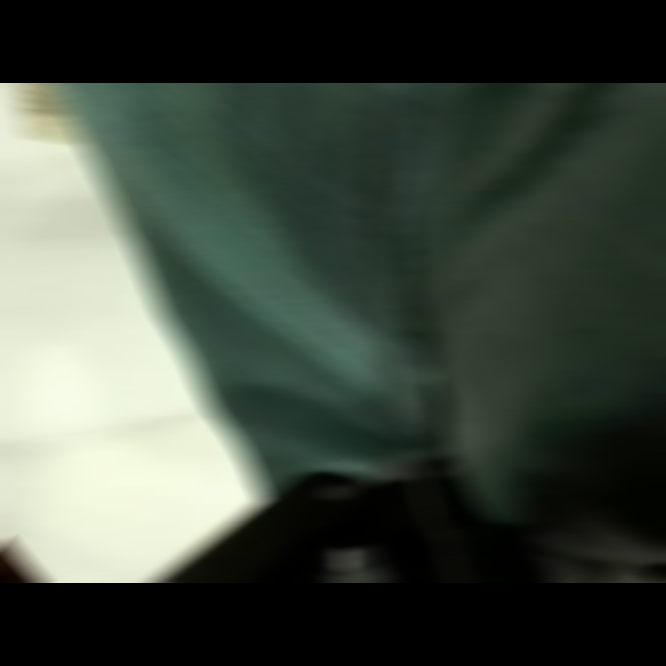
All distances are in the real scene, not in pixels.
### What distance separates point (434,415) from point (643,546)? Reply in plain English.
The distance is about 5.0 centimeters.

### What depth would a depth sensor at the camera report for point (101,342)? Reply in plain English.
67.7 centimeters.

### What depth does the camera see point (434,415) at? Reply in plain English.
Somewhere near 14.8 centimeters.

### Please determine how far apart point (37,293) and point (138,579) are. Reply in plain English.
About 43.0 centimeters apart.

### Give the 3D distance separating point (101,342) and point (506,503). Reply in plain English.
It comes to 59.4 centimeters.

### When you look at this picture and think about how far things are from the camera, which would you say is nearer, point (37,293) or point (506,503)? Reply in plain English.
I'd say point (506,503).

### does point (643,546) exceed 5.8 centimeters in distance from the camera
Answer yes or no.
yes

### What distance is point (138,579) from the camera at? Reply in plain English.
Close to 92.8 centimeters.

